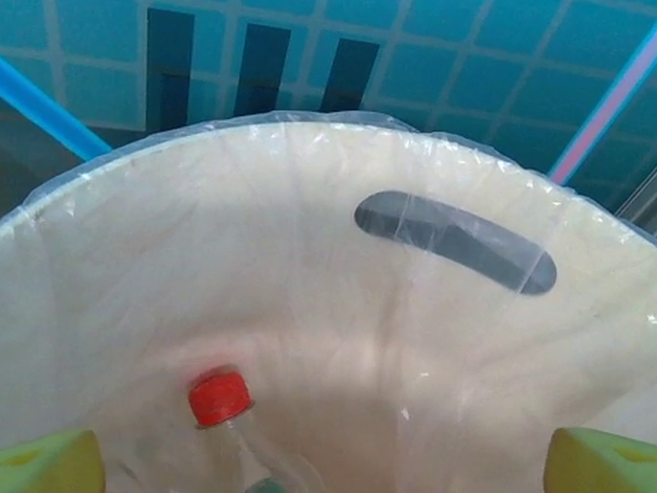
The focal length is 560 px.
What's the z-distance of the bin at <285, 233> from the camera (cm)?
22.5 cm
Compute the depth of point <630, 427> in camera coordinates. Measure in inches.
8.2 in
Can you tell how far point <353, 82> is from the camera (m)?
0.276 m
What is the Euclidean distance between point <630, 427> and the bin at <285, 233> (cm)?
15.1 cm
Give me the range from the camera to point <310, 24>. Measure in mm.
250 mm
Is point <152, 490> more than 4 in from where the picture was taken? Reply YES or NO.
YES
